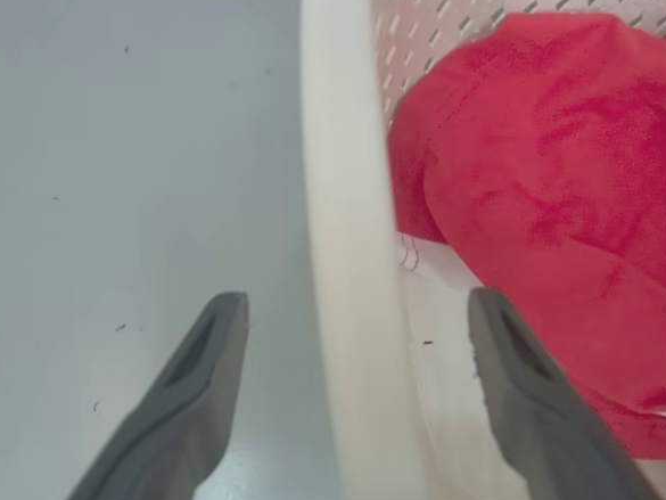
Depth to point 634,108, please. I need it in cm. That's 19.5 centimeters.
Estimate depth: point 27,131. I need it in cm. 24.0 centimeters.
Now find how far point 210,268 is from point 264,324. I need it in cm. It's about 3.2 centimeters.
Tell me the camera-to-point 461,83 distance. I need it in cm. About 20.6 centimeters from the camera.
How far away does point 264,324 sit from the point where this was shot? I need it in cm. That's 23.0 centimeters.
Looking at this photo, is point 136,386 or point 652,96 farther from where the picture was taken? My answer is point 136,386.
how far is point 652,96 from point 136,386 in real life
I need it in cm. The distance is about 22.8 centimeters.
